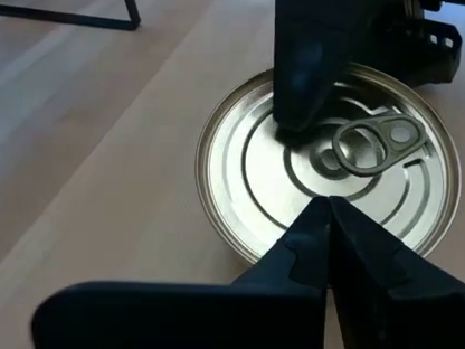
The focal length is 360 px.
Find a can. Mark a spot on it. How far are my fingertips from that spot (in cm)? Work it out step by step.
Where the fingertips would meet: at (320, 215), depth ≈ 11.0 cm
Can: at (267, 168), depth ≈ 12.9 cm
Forward = object depth − fingertip depth = 12.9 − 11.0 = 1.9 cm
Right of the fingertips ≈ -1.7 cm
Down from the fingertips ≈ -1.3 cm
Distance = √(forward² + right² + down²) = √(1.9² + (-1.7)² + (-1.3)²) = 2.9 cm
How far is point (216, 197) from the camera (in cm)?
12.2
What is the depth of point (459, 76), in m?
0.211
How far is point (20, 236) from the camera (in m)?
0.136
